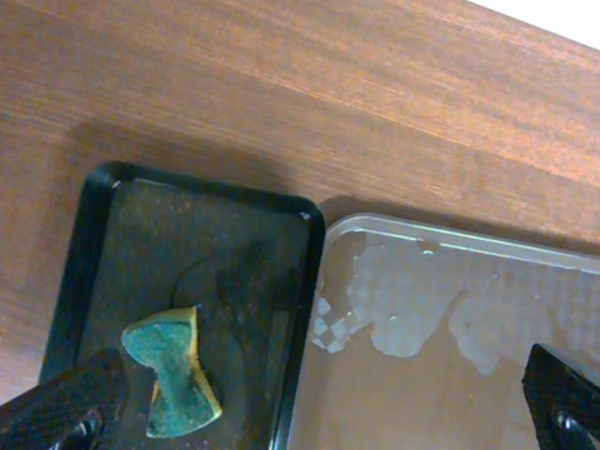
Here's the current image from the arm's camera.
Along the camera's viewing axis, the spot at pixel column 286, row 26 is 15.0 in out.
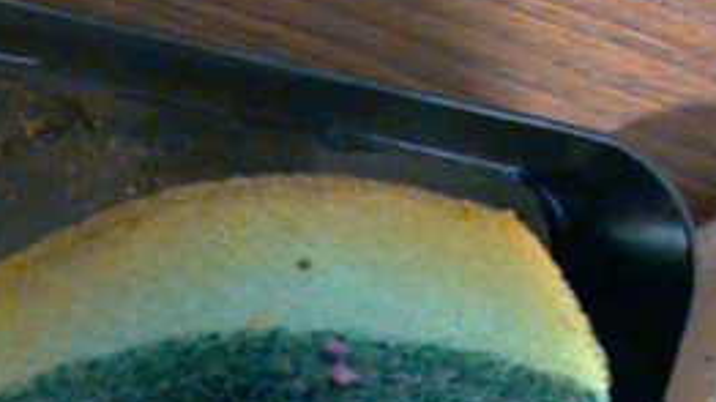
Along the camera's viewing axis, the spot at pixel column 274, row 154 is 7.0 in out.
